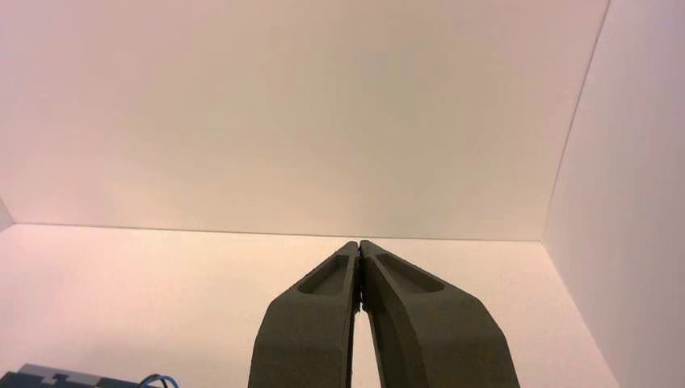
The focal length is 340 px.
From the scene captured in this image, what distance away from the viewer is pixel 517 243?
0.630 meters

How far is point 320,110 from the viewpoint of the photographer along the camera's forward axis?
1.862 ft

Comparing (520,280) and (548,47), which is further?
(520,280)

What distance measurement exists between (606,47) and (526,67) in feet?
0.321

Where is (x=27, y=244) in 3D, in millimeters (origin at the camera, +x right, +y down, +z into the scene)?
(-653, 110, 710)

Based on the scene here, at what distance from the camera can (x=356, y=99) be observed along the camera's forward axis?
1.816 feet

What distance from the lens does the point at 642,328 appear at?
0.393 m

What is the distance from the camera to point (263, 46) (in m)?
0.530

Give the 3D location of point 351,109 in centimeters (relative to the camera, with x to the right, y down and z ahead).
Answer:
(1.8, -13.5, 56.2)

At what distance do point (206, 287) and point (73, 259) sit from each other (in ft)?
0.992

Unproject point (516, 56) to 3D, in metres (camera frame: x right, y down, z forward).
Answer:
(0.257, -0.199, 0.500)

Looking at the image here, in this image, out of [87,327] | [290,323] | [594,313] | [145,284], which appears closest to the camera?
[290,323]

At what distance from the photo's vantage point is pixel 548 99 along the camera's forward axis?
52.3cm

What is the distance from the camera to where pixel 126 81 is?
1.917 ft

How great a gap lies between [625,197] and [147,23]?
0.722 m

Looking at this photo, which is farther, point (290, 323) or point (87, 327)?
point (87, 327)

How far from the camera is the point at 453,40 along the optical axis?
49.9 centimetres

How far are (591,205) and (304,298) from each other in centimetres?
54.8

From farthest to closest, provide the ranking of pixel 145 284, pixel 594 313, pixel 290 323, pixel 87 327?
pixel 145 284
pixel 87 327
pixel 594 313
pixel 290 323

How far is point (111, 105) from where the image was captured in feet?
2.000

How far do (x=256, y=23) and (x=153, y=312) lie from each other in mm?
477

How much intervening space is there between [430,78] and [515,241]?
0.344 meters

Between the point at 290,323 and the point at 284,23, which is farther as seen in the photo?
the point at 284,23
